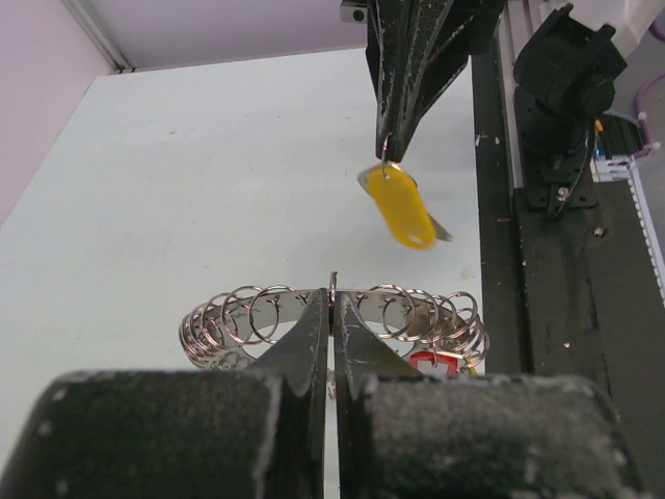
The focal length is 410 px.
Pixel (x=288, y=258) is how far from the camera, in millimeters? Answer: 485 mm
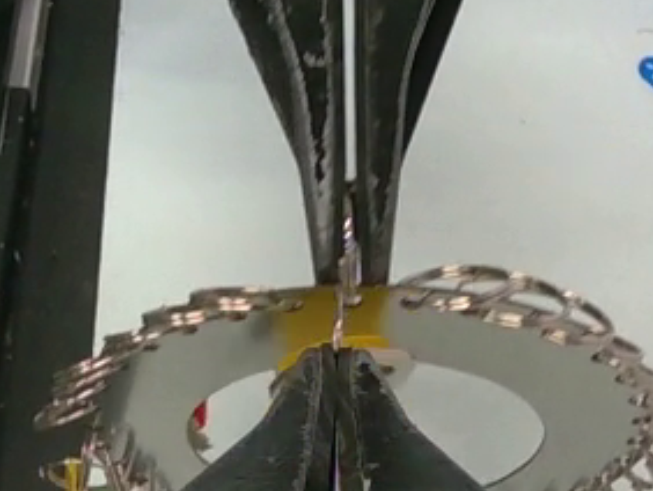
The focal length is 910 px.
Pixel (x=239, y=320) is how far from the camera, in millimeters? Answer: 179 mm
